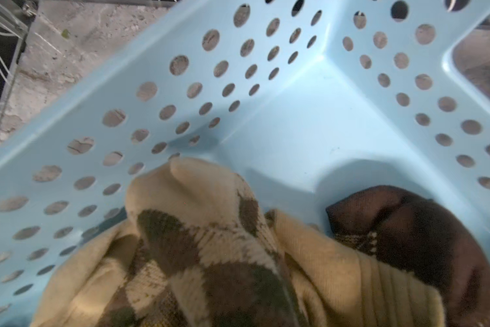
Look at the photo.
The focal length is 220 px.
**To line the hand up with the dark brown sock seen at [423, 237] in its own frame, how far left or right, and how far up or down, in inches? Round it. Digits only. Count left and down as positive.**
[-3, -1]

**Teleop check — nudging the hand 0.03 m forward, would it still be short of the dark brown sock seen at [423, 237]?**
no

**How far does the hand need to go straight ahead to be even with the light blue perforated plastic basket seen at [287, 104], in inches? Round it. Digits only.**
3

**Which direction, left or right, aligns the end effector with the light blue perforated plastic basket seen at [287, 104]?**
right

